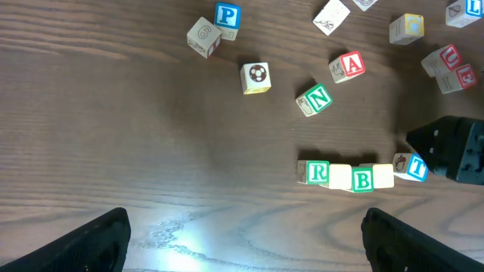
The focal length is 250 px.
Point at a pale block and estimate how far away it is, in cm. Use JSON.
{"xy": [254, 72], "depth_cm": 29.4}
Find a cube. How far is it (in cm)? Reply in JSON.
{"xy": [204, 35], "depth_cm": 28.8}
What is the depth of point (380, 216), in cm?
8.3
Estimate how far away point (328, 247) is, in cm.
32.6
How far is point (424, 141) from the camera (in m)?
0.30
